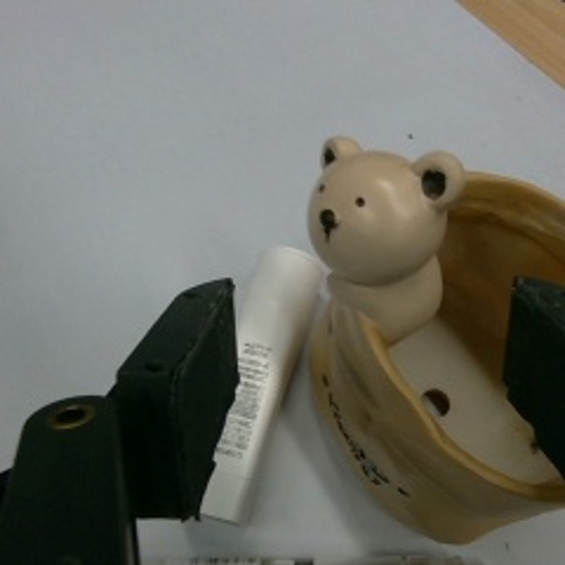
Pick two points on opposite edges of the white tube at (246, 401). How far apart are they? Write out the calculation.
Physical size ≈ 8.7 cm
Edges: (208, 517), (296, 251)
Size in pixels = √((296 - 208)² + (517 - 251)²) = 280 px
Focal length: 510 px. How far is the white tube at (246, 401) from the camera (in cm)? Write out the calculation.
Depth = focal length · physical size / size in pixels = 510 · 8.7 / 280 = 15.8 cm
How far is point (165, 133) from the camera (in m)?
0.24
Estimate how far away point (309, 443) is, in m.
0.17
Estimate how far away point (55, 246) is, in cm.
20.4
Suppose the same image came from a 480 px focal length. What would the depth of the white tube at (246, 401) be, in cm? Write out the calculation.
Depth = focal length · physical size / size in pixels = 480 · 8.7 / 280 = 14.9 cm
